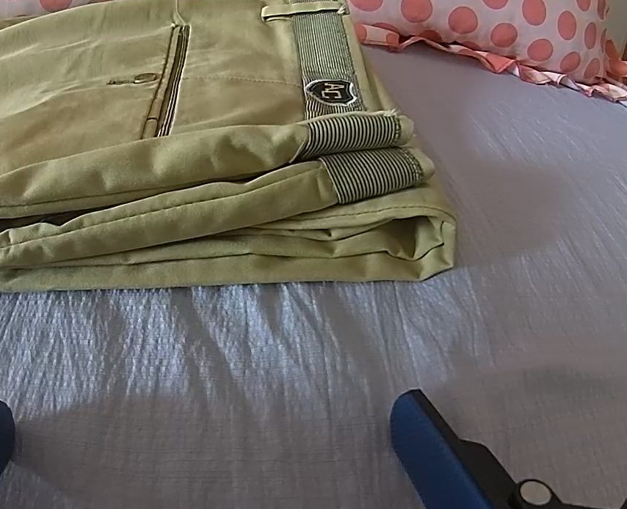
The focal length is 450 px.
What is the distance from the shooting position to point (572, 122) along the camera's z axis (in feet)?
1.056

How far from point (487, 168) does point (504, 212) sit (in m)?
0.037

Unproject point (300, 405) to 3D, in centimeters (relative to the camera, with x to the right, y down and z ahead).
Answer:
(-0.2, 4.1, 11.8)

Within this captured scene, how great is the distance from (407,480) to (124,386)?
3.20 inches

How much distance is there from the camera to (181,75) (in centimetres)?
20.6

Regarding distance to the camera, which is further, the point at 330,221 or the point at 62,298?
the point at 330,221

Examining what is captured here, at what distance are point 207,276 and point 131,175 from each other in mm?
40

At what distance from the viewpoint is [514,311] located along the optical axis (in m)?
0.157

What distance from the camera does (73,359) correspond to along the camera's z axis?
0.114 m

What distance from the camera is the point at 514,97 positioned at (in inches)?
12.84

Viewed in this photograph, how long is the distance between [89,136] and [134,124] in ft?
0.064

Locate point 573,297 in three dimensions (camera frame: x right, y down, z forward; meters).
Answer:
(0.113, 0.016, 0.170)

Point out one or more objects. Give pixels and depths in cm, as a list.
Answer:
- bedspread (572, 272): 18.1 cm

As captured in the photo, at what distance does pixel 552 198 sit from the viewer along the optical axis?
0.222 meters

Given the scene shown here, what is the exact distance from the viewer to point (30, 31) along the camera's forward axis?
216 mm

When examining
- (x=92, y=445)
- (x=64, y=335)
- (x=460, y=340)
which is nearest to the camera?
(x=92, y=445)

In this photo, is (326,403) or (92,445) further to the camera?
(326,403)

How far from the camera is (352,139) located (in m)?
0.147
